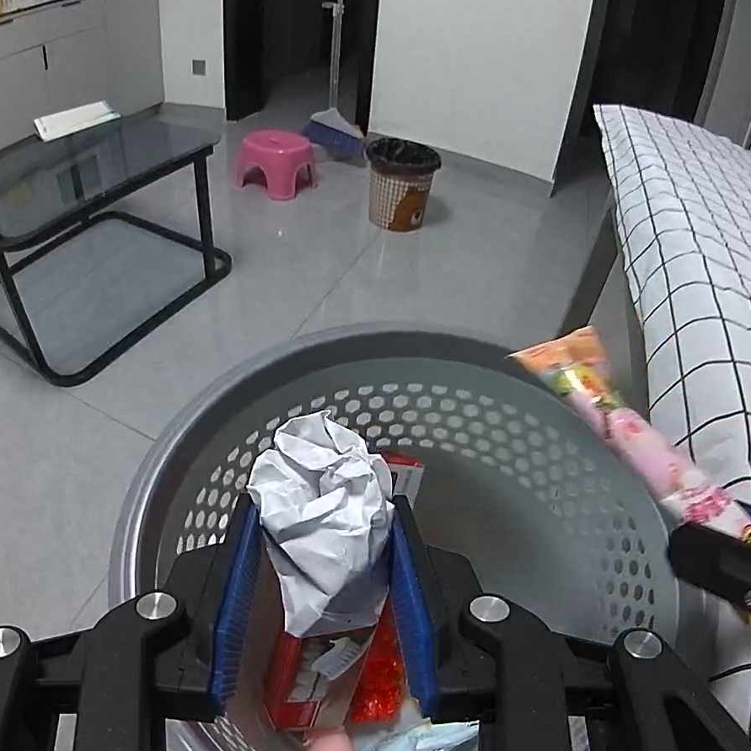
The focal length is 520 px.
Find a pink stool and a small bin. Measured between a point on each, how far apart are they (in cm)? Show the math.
Pink stool: pixel (276, 156), depth ≈ 179.0 cm
Small bin: pixel (402, 181), depth ≈ 161.8 cm
Gap in the image plane ≈ 46.8 cm
Depth gap = 179.0 - 161.8 = 17.2 cm
Distance = sqrt(gap in the image plane^2 + depth gap^2) = sqrt(46.8^2 + 17.2^2) = 49.9 cm
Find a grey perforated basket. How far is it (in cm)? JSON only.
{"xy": [591, 480], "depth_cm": 26.3}
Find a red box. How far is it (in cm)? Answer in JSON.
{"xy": [313, 684], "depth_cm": 30.4}
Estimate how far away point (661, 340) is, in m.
0.309
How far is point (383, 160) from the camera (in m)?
1.597
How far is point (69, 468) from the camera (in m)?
1.031
